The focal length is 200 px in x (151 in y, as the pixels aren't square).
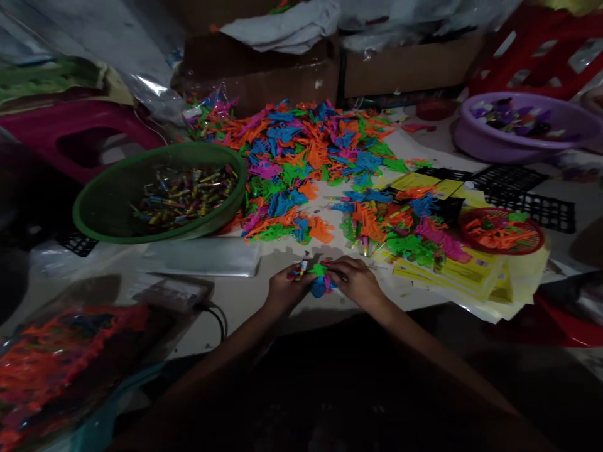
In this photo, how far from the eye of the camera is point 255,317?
0.322 metres

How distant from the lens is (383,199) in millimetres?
484

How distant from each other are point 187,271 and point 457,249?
0.579 meters

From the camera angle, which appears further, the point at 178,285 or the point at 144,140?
the point at 144,140

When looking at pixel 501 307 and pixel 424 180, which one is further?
pixel 424 180

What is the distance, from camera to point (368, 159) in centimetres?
55.9

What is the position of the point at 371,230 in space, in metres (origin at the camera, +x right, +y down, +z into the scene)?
(0.150, 0.011, 0.421)

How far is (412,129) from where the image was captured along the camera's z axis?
690 millimetres

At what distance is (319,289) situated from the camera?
1.294 feet

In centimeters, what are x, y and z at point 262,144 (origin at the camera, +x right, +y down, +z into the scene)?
(-10.0, -27.9, 51.8)

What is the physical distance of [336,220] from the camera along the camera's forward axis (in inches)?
19.45

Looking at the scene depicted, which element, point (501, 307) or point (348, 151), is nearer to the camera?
point (501, 307)

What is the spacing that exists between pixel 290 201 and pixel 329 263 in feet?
0.697

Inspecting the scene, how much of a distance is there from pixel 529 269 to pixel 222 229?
0.664 metres

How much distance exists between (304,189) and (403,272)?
35.8cm

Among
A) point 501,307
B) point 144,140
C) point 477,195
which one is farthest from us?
point 144,140

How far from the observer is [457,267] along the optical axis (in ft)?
1.277

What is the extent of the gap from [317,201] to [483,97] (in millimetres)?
633

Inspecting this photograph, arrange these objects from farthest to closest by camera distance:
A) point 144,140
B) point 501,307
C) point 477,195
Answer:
point 144,140 → point 477,195 → point 501,307

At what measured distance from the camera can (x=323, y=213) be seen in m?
0.511

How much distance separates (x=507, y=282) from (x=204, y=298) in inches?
23.48

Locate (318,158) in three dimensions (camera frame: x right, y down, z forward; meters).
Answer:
(0.046, -0.236, 0.519)

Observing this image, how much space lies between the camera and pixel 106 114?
21.34 inches
